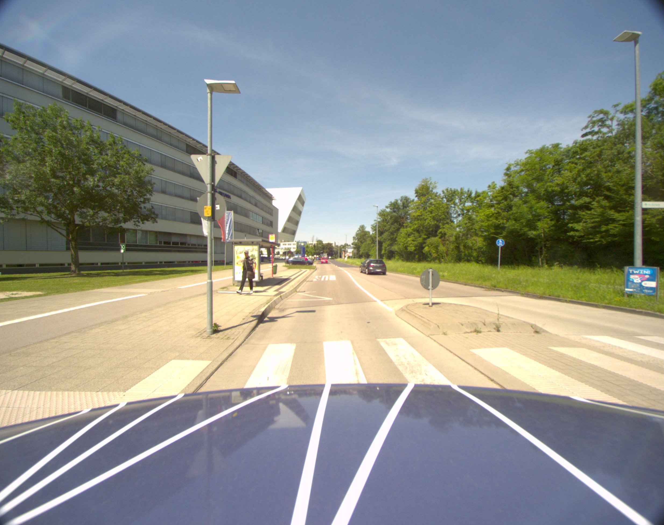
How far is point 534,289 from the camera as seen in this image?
11244 millimetres

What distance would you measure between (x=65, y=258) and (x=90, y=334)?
2724 cm

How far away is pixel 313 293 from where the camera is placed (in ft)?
40.1

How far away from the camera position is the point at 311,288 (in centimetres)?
1407

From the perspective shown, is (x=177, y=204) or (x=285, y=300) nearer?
(x=285, y=300)

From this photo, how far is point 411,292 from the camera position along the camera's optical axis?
11786 mm

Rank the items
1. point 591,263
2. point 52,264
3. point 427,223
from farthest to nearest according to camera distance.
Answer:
point 427,223 > point 52,264 > point 591,263

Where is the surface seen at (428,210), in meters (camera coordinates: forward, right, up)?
(44.42, 17.43, 9.27)

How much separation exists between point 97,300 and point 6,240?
22.3 meters

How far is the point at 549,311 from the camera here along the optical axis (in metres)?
7.89

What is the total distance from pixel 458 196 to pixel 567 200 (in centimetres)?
2406

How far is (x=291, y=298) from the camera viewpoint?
10.9m

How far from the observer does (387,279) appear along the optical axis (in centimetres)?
1828

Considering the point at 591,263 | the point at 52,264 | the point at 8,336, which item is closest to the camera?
the point at 8,336

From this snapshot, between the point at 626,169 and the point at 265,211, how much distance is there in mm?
57375

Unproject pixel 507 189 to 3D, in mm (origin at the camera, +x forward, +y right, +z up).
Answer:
(23077, 16377, 6840)

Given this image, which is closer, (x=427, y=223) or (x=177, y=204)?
(x=177, y=204)

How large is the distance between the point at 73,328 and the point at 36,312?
2613 millimetres

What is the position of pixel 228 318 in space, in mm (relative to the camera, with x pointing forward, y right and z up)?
(6404, -2725, -1478)

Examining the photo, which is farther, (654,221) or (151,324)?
(654,221)

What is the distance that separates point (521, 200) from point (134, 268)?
136 ft

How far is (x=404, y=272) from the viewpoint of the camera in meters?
23.1

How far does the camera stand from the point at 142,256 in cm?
2895
